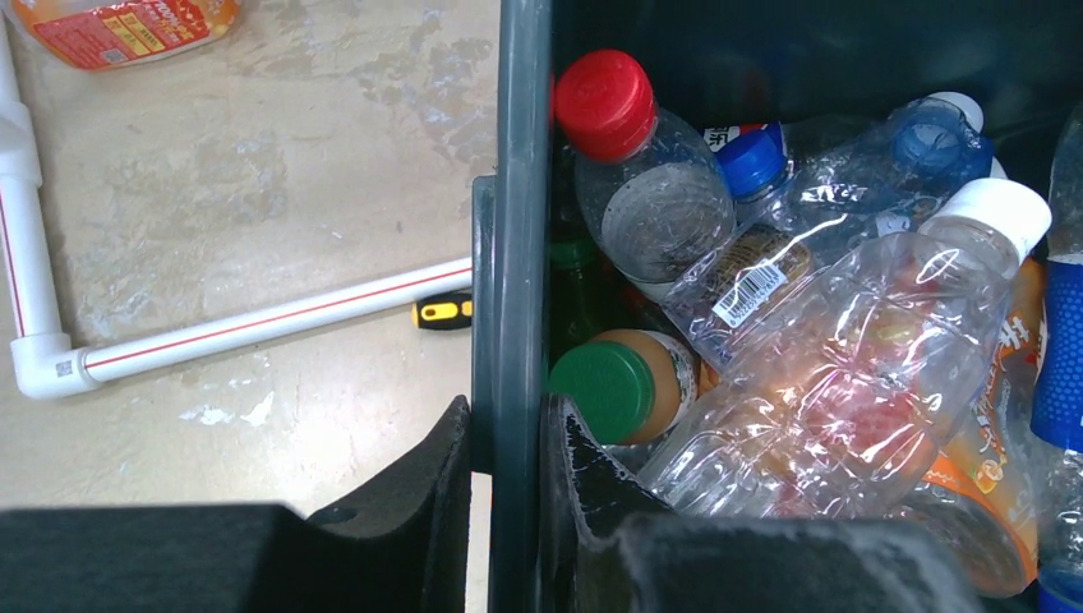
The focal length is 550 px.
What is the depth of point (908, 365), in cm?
19.6
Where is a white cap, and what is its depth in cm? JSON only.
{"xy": [998, 203], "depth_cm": 20.0}
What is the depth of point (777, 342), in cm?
21.0
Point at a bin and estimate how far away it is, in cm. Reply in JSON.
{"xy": [980, 54], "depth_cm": 22.5}
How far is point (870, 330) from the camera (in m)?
0.203
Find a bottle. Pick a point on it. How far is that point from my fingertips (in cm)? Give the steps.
Where the fingertips would meet: at (521, 400), depth ≈ 14.8 cm
Bottle: at (655, 204), depth ≈ 20.4 cm
Ahead = object depth - fingertip depth = 20.4 - 14.8 = 5.6 cm
Right of the fingertips ≈ 4.7 cm
Down from the fingertips ≈ -6.3 cm
Total distance = √(ahead² + right² + down²) = √(5.6² + 4.7² + (-6.3)²) = 9.7 cm
